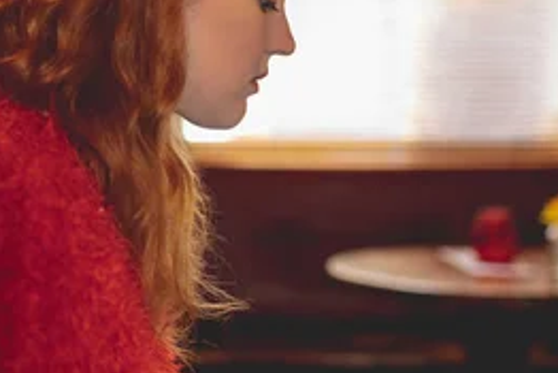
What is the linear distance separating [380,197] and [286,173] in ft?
1.25

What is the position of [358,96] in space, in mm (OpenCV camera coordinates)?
(323, -364, 4596)

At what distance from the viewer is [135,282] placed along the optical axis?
1.06 metres

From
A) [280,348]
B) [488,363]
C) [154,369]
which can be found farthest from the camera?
[280,348]

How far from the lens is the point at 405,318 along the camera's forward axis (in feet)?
14.3

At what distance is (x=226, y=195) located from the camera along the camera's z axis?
14.8ft

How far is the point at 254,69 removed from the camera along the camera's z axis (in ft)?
3.87

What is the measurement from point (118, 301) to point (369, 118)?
370 cm

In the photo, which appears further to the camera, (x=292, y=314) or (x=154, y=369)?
(x=292, y=314)

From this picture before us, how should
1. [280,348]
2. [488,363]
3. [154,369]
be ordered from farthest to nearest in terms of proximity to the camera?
[280,348] > [488,363] > [154,369]

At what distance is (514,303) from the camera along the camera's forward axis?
315 centimetres

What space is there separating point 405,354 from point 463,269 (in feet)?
2.62

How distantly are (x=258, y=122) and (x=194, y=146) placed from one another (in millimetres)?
281

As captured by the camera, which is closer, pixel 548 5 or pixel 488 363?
pixel 488 363

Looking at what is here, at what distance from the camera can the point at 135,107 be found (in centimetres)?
109

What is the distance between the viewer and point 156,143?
115cm

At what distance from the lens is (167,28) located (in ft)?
3.57

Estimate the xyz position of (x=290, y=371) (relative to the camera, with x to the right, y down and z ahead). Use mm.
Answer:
(39, 656, 4020)

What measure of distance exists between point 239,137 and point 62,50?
3547 millimetres

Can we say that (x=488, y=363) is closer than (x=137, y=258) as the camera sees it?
No

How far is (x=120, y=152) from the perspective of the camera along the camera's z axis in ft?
3.56

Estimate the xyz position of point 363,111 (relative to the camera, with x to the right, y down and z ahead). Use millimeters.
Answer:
(340, -304, 4607)

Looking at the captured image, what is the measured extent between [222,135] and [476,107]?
1.03 m
